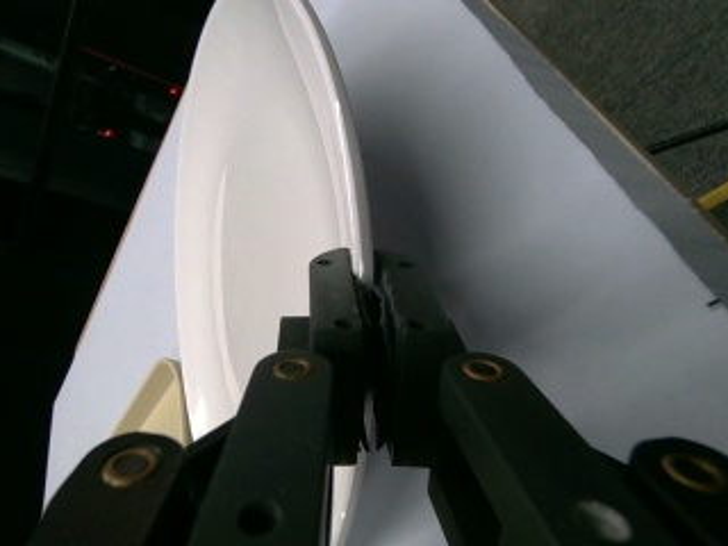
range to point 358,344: 8 cm
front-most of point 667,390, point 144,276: point 667,390
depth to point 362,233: 10 cm
